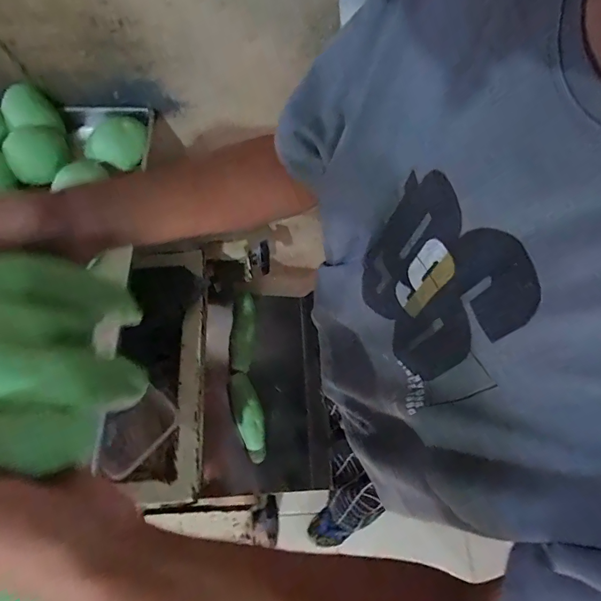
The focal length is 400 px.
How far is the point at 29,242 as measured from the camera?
0.281m

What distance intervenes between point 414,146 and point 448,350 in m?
0.151

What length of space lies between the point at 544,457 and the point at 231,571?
0.600 ft

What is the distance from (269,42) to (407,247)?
1.244 ft

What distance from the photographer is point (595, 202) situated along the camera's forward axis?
0.186m

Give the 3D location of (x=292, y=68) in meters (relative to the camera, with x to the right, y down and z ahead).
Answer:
(-0.011, -0.319, 0.553)

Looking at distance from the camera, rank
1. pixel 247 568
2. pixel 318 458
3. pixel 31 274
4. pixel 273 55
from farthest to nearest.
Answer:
pixel 318 458
pixel 273 55
pixel 31 274
pixel 247 568

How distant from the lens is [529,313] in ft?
0.692

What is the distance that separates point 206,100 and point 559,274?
0.553 metres

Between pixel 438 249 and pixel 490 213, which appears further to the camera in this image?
pixel 438 249

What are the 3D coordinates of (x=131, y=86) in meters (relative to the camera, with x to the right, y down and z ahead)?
(-0.239, -0.303, 0.569)

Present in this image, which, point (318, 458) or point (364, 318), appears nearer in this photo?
point (364, 318)

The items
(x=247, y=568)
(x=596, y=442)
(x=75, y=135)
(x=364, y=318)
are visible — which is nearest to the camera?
(x=596, y=442)

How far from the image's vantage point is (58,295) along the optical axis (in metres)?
0.274

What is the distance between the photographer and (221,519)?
0.583 metres

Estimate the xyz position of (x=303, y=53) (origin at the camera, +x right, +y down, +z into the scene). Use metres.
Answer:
(0.004, -0.327, 0.534)

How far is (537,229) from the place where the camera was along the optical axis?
0.680 ft

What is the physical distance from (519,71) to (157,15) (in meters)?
0.439

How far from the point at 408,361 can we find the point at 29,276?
296mm

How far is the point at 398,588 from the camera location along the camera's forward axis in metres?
0.258

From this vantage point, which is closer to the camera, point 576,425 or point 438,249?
point 576,425

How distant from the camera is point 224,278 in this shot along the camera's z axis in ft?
2.767

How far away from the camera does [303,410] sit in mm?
806
